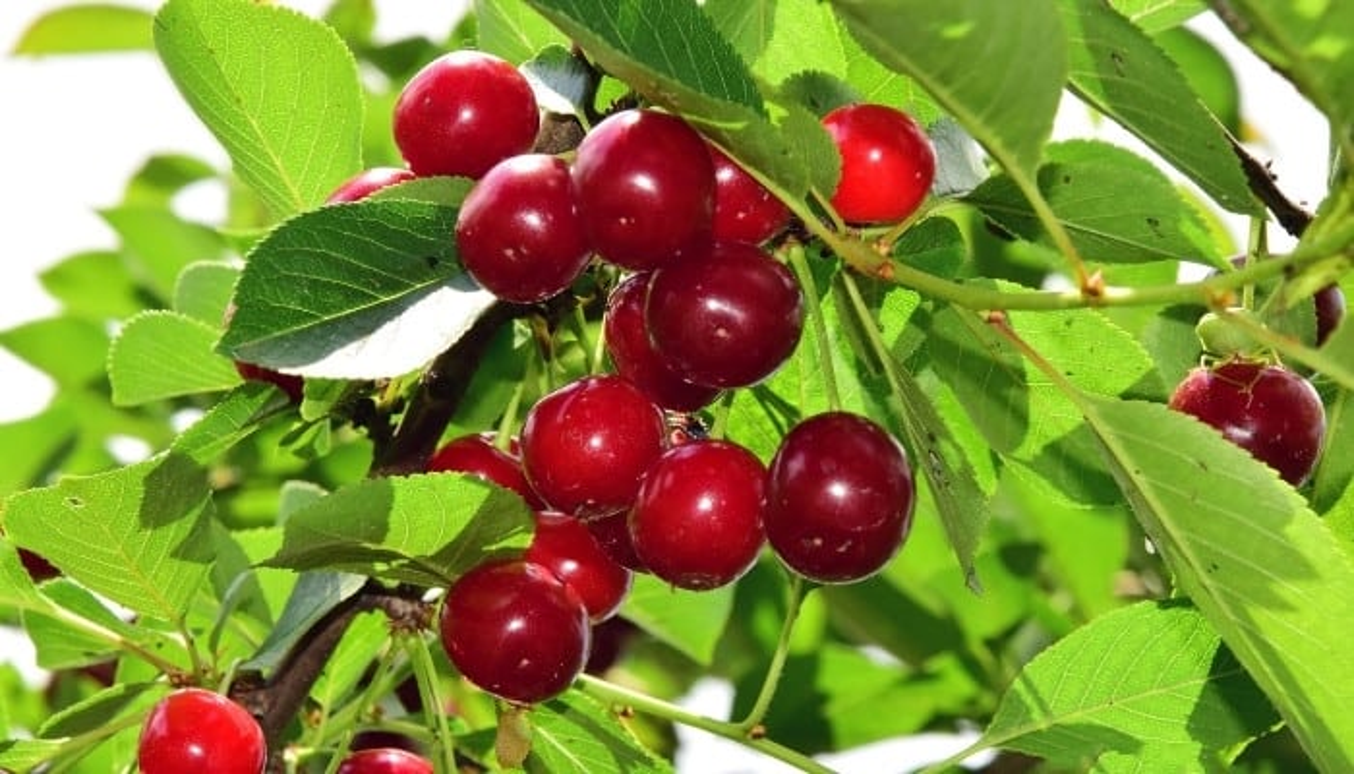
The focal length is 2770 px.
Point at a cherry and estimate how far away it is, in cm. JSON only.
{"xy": [838, 498], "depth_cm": 34.0}
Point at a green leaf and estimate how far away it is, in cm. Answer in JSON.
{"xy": [1134, 695], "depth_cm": 39.6}
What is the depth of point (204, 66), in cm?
41.1
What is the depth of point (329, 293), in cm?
35.3
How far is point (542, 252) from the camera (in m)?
0.339
